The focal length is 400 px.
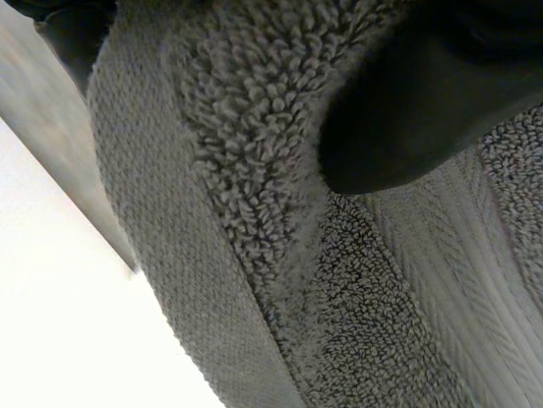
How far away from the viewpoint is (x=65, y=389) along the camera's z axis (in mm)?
431

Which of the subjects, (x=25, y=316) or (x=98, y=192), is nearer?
(x=25, y=316)

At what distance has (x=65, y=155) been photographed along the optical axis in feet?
2.218

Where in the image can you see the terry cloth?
[372,308]

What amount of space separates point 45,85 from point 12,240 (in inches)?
10.60

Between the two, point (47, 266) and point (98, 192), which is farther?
point (98, 192)

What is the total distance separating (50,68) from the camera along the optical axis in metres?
0.636

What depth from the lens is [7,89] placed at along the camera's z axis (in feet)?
2.089

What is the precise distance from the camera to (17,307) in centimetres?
44.5

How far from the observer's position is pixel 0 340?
15.85 inches

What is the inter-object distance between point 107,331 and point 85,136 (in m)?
0.320

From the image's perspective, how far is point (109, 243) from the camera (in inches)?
28.55

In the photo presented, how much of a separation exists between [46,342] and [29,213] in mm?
201

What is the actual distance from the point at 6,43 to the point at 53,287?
37.9 centimetres

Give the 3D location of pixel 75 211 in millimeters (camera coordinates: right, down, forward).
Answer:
(-325, 12, 677)

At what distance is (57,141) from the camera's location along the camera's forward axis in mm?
668

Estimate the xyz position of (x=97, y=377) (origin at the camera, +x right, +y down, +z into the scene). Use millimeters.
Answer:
(-207, 207, 475)
